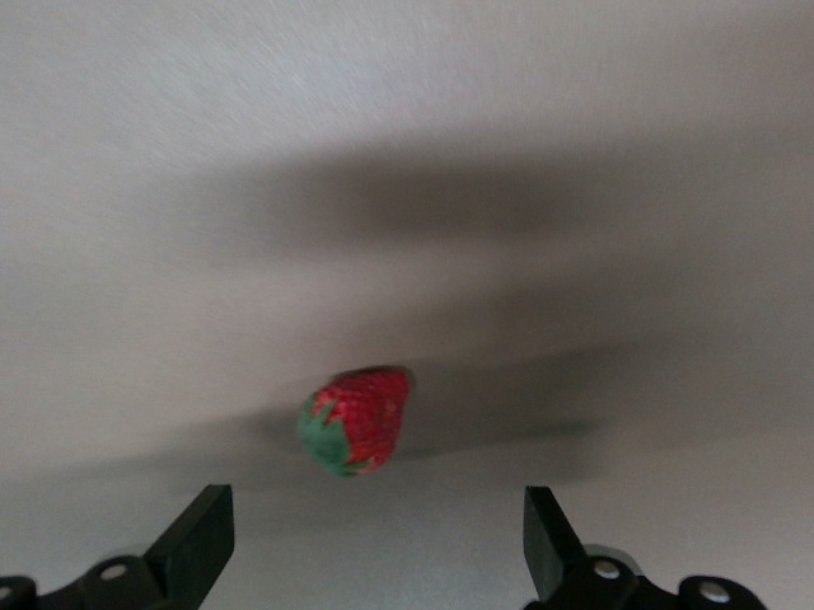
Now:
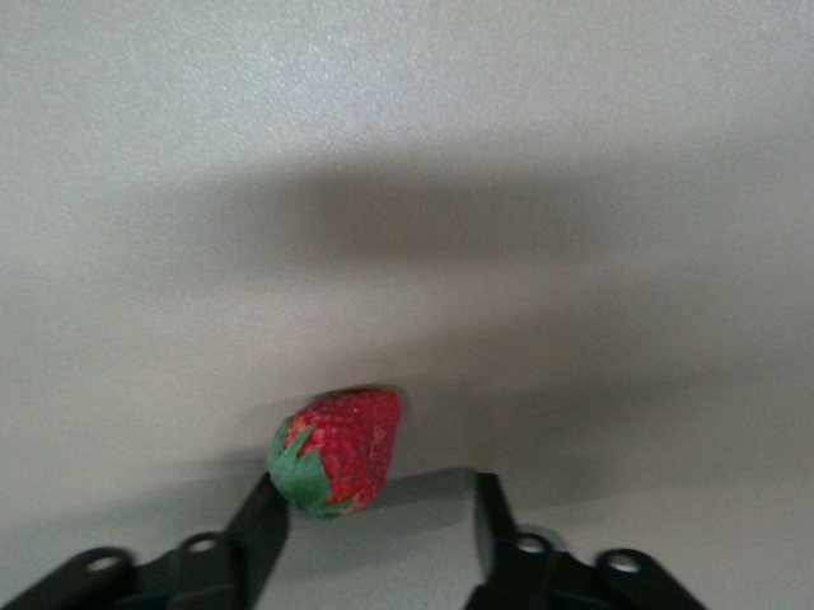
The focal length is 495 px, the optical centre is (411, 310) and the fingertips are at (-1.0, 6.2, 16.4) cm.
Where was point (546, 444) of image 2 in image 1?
[536, 410]
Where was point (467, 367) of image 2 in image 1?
[467, 342]
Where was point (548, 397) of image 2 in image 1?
[539, 367]
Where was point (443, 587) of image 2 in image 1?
[442, 542]
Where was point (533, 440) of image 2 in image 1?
[525, 407]
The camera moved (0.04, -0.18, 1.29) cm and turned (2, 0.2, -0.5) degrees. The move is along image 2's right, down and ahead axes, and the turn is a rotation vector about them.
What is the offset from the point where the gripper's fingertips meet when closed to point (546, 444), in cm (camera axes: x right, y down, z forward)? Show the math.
Match in image 1: (536, 410)
Lens distortion: small
With the camera's turn undone = (536, 410) rotated by (-2, -0.2, 0.5) degrees = (534, 429)
Disparity in y = 429 − 444 = -15 px
Pixels from centre = 429 − 310 = 119 px
Depth = (focal length × move down − pixels from centre × move ahead) / disparity = (495 × (-0.18) − 119 × 1.29) / (-15) = (-89.1 − 153.51) / (-15) = -242.61 / (-15) = 16.2 cm
Right of the camera = (x − centre x) × depth / focal length = (546 − 411) × 16.2 / 495 = 4.4 cm
Down from the camera = (y − centre y) × depth / focal length = (444 − 310) × 16.2 / 495 = 4.4 cm
Offset = (right, down, depth) − fingertips = (4.4, 4.4, 16.2) − (-1.0, 6.2, 16.4) = (5.4, -1.8, -0.2) cm
Between the fingers? no
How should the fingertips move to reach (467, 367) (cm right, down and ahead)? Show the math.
Match in image 1: (467, 342)
Lens distortion: small
With the camera's turn undone = (467, 342) rotated by (-2, -0.2, 0.5) degrees = (465, 360)
Disparity in y = 360 − 367 = -7 px, too small to triangulate
Estimated depth ≈ 14.5 cm
Right of the camera = (x − centre x) × depth / focal length = (467 − 411) × 14.5 / 495 = 1.6 cm
Down from the camera = (y − centre y) × depth / focal length = (367 − 310) × 14.5 / 495 = 1.7 cm
Offset = (right, down, depth) − fingertips = (1.6, 1.7, 14.5) − (-1.0, 6.2, 16.4) = (2.6, -4.5, -1.9) cm
Between the fingers? no
